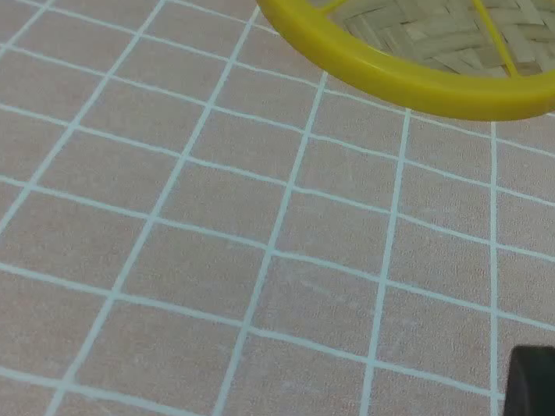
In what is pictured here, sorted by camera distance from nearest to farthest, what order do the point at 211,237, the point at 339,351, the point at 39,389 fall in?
the point at 39,389
the point at 339,351
the point at 211,237

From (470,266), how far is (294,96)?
0.120 metres

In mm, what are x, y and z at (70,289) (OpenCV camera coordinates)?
(-68, 27, 242)

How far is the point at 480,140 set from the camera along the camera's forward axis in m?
0.350

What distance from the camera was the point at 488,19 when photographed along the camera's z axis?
0.378m

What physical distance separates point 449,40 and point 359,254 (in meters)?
0.149

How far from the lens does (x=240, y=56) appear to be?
355 mm

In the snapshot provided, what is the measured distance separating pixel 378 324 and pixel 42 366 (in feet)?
0.371

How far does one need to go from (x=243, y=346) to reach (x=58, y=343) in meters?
0.058

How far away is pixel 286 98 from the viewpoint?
1.113 feet

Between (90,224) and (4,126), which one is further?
(4,126)

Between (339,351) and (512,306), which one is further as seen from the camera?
(512,306)

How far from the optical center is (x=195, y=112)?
0.318 meters

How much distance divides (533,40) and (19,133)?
0.886 ft

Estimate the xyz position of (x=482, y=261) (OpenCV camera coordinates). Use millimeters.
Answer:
(86, 22, 290)

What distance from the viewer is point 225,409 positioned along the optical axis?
0.221 meters

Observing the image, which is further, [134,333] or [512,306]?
[512,306]

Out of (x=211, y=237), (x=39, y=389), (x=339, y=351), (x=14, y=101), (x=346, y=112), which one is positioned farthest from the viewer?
(x=346, y=112)

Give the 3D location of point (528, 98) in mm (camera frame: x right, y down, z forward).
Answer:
(132, -58, 362)

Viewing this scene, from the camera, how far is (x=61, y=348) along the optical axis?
0.227 meters

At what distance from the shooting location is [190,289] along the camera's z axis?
25.1 cm

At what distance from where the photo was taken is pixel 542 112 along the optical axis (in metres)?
0.376
